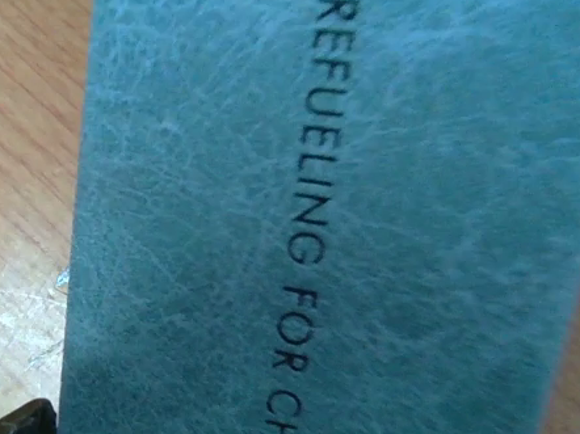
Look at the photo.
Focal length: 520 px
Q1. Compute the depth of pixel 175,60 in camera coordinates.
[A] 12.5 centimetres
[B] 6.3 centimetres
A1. B

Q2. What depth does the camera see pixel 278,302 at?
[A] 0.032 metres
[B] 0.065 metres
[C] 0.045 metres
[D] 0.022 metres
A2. B

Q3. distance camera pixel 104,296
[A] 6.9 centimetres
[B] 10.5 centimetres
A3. A

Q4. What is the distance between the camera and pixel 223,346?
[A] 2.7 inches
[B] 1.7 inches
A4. A

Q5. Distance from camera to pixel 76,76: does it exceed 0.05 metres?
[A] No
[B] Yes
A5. B

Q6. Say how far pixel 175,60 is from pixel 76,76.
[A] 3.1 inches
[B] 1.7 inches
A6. B

